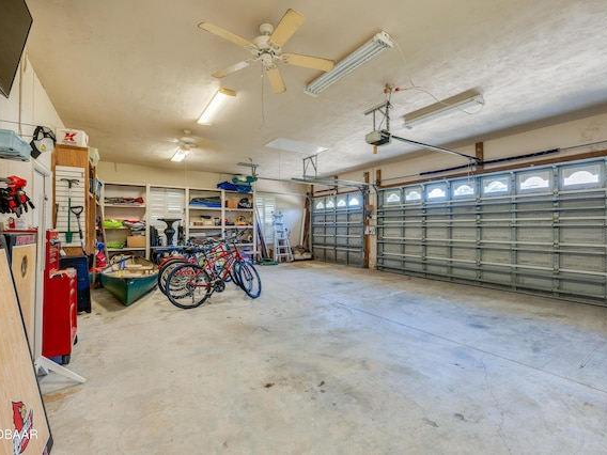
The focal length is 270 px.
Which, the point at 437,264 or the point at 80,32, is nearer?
the point at 80,32

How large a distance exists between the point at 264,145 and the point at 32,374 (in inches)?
203

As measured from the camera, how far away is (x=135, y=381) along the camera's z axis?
208 cm

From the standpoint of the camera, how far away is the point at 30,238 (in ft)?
6.23

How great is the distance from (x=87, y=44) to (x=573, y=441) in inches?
189

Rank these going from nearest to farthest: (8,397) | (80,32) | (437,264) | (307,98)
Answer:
1. (8,397)
2. (80,32)
3. (307,98)
4. (437,264)

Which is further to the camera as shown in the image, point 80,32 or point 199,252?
point 199,252

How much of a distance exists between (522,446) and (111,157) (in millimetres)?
8598

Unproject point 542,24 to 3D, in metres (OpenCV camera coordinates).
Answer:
(2.13, -1.82, 2.49)

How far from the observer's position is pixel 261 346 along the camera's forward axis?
2.73m

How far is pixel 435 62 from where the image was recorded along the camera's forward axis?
9.85 ft

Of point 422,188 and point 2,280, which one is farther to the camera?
point 422,188

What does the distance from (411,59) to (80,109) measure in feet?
14.9

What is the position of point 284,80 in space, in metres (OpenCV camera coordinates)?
(-0.23, -1.77, 3.25)

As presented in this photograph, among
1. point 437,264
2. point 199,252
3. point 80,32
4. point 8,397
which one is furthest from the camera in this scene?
point 437,264

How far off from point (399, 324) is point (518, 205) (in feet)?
12.4

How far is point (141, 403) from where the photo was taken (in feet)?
5.98

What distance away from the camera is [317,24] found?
2359 millimetres

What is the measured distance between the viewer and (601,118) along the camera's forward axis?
174 inches

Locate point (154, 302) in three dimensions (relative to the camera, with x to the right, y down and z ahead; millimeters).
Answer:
(-2401, 1209, 4262)

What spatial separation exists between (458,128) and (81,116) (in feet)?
20.8

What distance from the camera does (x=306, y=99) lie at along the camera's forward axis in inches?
148

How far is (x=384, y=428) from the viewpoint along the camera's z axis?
5.43ft
